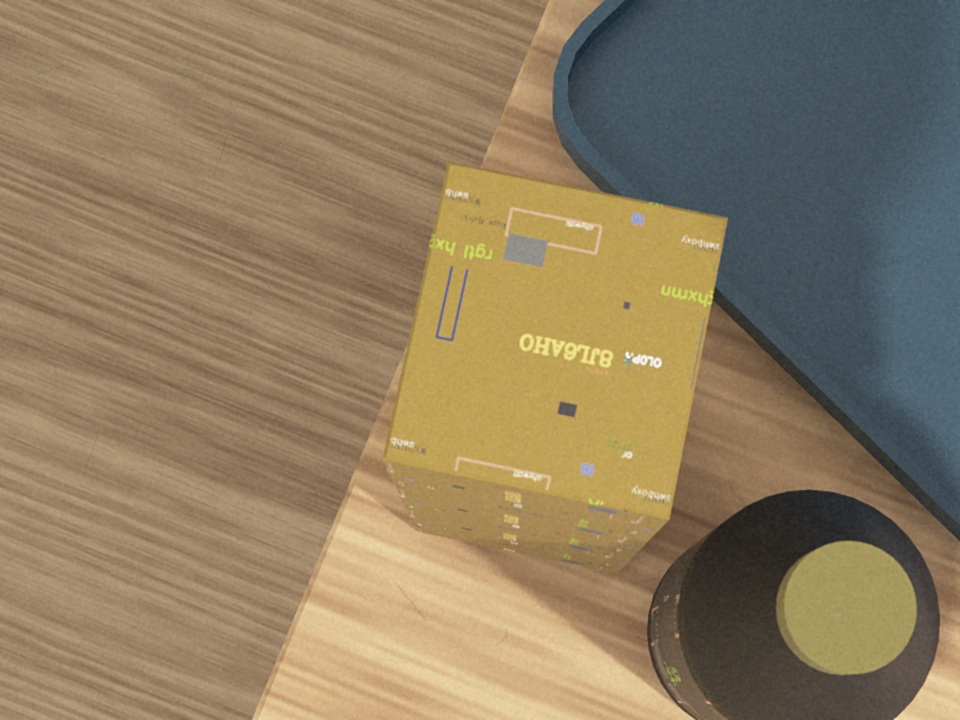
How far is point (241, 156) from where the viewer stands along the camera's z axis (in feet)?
4.600

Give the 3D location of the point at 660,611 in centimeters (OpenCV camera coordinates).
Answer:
(5.3, 7.4, 57.3)

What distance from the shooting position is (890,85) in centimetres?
64.8

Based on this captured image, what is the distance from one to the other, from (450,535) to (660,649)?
0.078 m

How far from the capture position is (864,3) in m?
0.653

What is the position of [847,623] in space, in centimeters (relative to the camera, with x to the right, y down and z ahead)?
(8.3, 6.0, 44.3)

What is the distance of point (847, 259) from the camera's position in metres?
0.638

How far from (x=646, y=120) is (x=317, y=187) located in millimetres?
772

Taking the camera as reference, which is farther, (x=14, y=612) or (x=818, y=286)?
(x=14, y=612)

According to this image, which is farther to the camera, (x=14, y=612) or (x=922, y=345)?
(x=14, y=612)

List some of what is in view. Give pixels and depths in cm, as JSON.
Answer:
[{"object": "bottle", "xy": [796, 615], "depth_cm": 44.3}]

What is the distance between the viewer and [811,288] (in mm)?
637

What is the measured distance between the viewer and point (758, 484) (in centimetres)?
62.9

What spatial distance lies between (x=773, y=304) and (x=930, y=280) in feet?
0.170

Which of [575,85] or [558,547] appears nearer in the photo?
[558,547]

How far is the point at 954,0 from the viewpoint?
2.142ft

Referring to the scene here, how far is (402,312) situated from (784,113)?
0.753 m

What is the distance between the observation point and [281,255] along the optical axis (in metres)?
1.390
